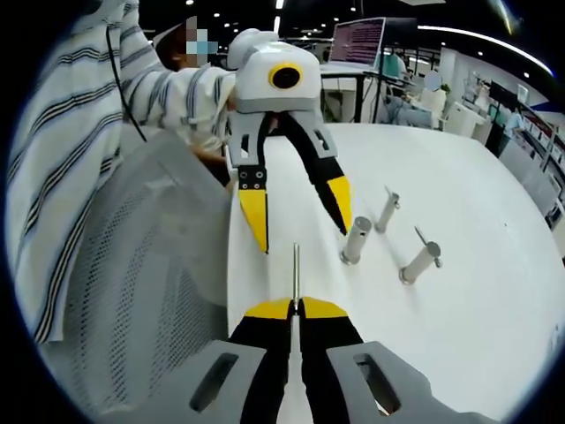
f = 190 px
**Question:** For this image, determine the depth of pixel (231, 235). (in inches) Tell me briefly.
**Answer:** Measured from the camera, pixel (231, 235) is 9.9 inches away.

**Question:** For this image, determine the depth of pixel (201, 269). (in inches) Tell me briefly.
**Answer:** Measured from the camera, pixel (201, 269) is 8.1 inches away.

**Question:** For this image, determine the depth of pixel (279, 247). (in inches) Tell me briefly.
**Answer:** Measured from the camera, pixel (279, 247) is 9.3 inches away.

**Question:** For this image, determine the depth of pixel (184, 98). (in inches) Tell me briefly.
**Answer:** Measured from the camera, pixel (184, 98) is 7.4 inches away.

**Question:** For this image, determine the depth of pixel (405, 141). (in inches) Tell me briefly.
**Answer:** Measured from the camera, pixel (405, 141) is 17.6 inches away.

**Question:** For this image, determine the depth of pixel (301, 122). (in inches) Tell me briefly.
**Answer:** Measured from the camera, pixel (301, 122) is 6.4 inches away.

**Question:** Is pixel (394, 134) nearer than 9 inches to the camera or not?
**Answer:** no

